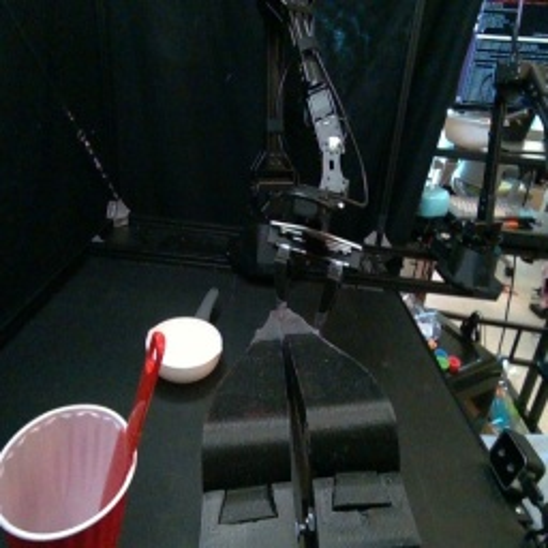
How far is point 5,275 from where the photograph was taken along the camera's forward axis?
57.1 centimetres

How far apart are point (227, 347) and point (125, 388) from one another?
168 millimetres

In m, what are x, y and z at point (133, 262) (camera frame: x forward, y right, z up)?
(0.762, -0.322, 0.025)

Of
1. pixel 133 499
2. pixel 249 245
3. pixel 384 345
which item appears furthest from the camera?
pixel 249 245

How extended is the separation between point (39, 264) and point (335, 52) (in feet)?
2.524

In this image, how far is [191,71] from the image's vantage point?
2.866 ft

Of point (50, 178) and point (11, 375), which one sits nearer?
point (11, 375)

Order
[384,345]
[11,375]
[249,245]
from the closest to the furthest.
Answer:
[11,375]
[384,345]
[249,245]

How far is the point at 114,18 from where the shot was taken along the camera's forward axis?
0.824 m

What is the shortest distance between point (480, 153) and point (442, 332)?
1.386ft

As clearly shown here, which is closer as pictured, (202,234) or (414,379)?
(414,379)

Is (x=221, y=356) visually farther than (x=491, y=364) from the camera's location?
No

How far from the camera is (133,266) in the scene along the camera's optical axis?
74.8 cm

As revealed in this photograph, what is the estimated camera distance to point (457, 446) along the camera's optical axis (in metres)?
0.469

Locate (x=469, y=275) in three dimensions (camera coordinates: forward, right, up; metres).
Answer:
(0.782, 0.457, 0.003)

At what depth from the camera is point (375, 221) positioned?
98.1 centimetres

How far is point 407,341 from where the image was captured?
64.4 centimetres

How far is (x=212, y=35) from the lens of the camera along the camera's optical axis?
85.0 cm

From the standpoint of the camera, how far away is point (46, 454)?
0.290 m

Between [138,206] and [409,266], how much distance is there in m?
0.799

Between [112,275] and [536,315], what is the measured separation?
2.459 meters

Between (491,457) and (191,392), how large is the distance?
0.415m

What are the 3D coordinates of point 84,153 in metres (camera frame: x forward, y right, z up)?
(0.781, -0.447, 0.218)
